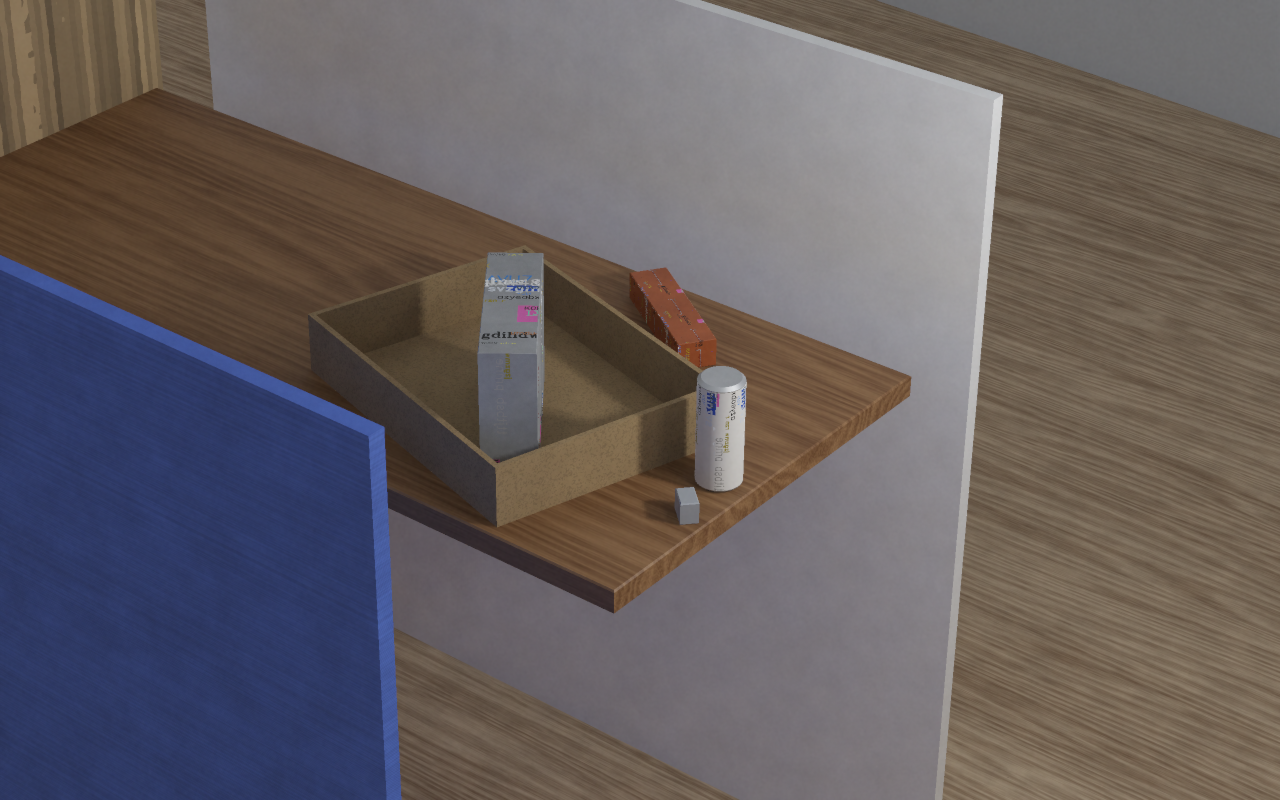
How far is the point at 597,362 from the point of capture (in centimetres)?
319.7

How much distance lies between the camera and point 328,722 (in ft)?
8.48

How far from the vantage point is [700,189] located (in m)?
3.44

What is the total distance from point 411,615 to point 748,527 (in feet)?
2.48

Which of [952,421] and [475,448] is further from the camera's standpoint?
[952,421]

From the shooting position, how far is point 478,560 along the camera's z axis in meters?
4.03

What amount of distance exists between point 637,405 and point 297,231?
60.8 cm

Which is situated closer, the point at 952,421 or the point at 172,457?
the point at 172,457

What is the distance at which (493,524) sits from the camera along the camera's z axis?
2909 millimetres

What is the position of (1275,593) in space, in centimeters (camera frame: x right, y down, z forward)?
(101.1, 30.8, 432.9)

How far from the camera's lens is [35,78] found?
11.993 feet

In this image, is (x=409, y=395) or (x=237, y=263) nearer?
(x=409, y=395)

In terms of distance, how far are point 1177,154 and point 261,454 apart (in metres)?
3.57

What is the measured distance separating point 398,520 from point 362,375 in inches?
41.81

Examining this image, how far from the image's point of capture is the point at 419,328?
10.639 ft

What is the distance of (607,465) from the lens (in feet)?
9.72

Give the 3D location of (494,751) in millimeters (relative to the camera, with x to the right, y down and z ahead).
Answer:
(-212, 513, 3969)
